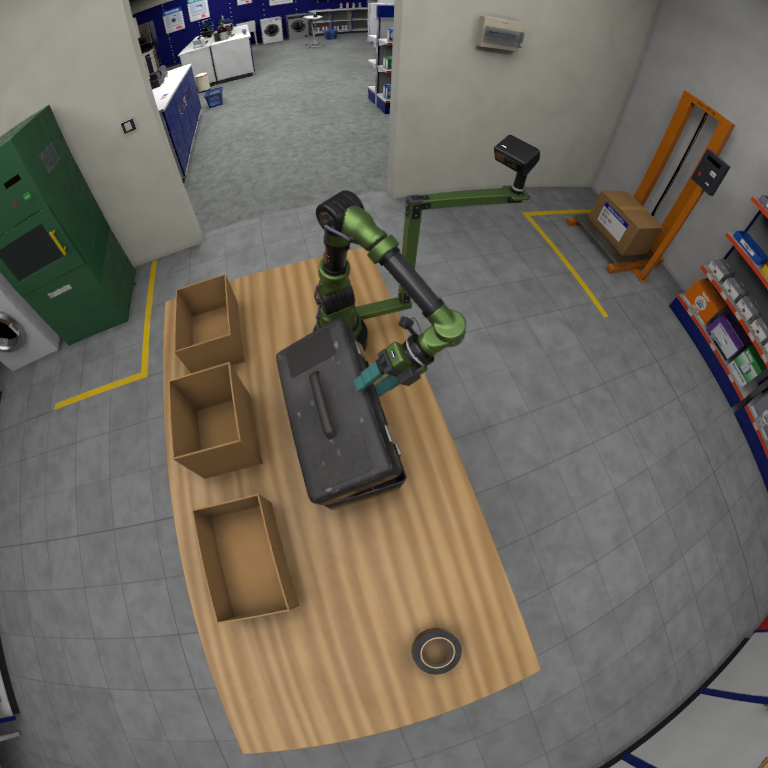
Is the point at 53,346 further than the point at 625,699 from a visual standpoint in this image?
Yes

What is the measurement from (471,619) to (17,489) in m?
2.807

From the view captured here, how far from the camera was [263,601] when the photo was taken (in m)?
0.775

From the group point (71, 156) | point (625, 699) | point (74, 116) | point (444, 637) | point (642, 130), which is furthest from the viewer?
point (642, 130)

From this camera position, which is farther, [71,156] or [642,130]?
[642,130]

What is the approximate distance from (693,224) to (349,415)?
338.4 centimetres

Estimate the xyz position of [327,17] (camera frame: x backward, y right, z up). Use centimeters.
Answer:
(-738.6, -177.9, 1154.1)

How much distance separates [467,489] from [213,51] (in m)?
8.057

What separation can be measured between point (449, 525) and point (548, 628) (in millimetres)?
1138

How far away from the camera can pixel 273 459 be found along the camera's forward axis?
3.147 ft

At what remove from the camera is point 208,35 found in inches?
195.61

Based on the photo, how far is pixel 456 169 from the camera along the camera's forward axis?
8.831ft

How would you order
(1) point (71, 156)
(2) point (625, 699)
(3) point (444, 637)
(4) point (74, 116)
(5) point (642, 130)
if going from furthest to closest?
(5) point (642, 130) > (1) point (71, 156) > (4) point (74, 116) > (2) point (625, 699) > (3) point (444, 637)

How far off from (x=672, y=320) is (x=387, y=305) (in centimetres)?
265.1

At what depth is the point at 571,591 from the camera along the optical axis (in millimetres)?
1462

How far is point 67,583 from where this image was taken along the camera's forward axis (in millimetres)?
1325

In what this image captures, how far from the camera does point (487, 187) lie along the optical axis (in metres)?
2.944

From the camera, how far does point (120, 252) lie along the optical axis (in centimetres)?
214.1

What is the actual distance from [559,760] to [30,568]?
318.6 cm

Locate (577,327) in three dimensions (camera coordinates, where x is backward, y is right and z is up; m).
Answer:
(-2.221, 1.299, 0.379)

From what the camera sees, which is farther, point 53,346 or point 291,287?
point 53,346

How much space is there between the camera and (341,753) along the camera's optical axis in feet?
3.525

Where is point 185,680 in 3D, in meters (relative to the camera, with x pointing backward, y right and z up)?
(-1.190, -0.963, -1.439)
